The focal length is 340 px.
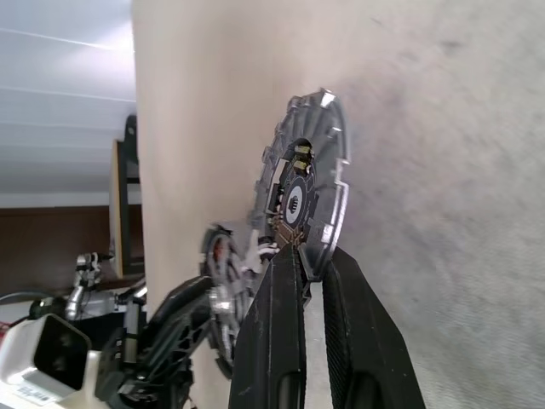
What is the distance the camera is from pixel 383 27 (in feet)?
0.382

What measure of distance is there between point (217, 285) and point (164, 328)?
0.043m

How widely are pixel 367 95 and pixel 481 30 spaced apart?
41mm

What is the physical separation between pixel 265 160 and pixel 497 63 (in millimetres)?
85

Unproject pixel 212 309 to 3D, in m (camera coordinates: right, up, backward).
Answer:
(-0.033, -0.063, -0.199)

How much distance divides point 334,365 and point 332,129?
0.192 ft

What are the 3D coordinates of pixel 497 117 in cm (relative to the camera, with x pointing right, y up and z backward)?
(6.0, 2.3, -8.7)

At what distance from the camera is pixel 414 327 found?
11.0cm

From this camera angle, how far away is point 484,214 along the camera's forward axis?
3.56 inches

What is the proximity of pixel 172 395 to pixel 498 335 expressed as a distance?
20.2 centimetres

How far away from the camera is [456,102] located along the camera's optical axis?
0.095 meters

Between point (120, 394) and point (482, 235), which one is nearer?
point (482, 235)

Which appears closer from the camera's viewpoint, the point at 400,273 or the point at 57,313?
the point at 400,273

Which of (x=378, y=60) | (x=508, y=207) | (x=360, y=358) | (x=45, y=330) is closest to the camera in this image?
(x=360, y=358)

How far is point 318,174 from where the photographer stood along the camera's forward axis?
0.095 metres

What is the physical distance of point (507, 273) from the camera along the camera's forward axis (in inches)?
3.38

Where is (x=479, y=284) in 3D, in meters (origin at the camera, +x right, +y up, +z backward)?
(0.058, -0.022, -0.092)

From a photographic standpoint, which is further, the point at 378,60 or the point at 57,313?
the point at 57,313

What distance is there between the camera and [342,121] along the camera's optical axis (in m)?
0.091

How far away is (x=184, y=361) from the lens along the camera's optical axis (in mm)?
214

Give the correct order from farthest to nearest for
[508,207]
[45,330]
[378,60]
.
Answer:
[45,330]
[378,60]
[508,207]

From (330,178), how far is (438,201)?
0.038 m

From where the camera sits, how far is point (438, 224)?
10.0cm
